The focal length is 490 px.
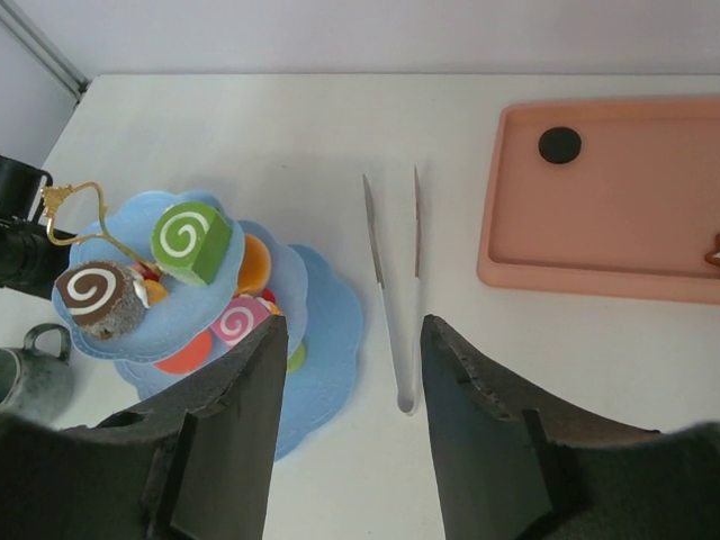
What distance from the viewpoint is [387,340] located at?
53.0cm

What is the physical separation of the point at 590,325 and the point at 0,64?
959 millimetres

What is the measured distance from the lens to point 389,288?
21.89 inches

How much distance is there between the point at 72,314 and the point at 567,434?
361 mm

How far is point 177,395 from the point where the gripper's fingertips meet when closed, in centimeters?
7.1

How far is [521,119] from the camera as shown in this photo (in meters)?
0.588

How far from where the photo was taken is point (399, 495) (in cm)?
46.2

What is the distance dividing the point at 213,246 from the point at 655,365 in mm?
416

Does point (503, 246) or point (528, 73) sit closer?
point (503, 246)

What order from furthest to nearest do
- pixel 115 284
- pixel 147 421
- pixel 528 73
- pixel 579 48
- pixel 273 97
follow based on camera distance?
pixel 273 97
pixel 528 73
pixel 579 48
pixel 115 284
pixel 147 421

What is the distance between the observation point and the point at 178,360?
417 mm

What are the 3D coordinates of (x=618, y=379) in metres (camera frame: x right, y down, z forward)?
(0.246, 0.105, 0.460)

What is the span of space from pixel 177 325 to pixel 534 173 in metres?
0.421

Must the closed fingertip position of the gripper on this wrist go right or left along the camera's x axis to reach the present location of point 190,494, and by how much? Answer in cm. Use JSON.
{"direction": "left", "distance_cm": 2.0}

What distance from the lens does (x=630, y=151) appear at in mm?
545

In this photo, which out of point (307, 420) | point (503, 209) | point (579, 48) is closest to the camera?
point (307, 420)

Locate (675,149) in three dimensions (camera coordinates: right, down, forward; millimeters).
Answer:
(350, -134, 533)

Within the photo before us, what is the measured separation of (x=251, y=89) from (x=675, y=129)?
582mm

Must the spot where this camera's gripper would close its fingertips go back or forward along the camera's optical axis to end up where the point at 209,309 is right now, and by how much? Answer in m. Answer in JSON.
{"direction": "forward", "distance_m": 0.215}

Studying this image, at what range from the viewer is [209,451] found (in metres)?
0.070

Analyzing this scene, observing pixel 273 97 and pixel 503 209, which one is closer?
pixel 503 209

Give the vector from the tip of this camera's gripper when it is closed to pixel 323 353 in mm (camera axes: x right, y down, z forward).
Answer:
(-38, 75, 384)

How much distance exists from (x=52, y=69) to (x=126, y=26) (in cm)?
21.8

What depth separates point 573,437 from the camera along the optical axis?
6.3cm

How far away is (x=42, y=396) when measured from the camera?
54.7 cm

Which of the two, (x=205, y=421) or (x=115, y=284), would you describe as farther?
(x=115, y=284)

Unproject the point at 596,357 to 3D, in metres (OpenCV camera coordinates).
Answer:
(0.232, 0.085, 0.473)
